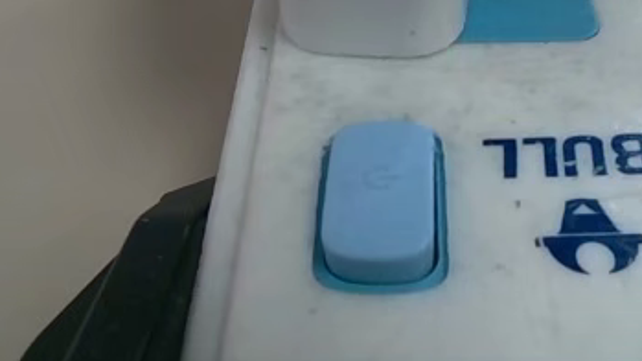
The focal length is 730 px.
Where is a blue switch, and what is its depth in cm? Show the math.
Position in the image: (378, 221)
Edge pixels: (323, 203), (437, 205)
Size in the image = sqrt((437 - 323)^2 + (205 - 203)^2) = 114 px
True size: about 1.1 cm
Depth = focal length * true size / size in the image = 730 * 1.1 / 114 = 7.0 cm
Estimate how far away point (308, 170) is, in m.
0.078
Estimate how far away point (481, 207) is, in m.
0.075
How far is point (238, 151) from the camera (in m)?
0.081
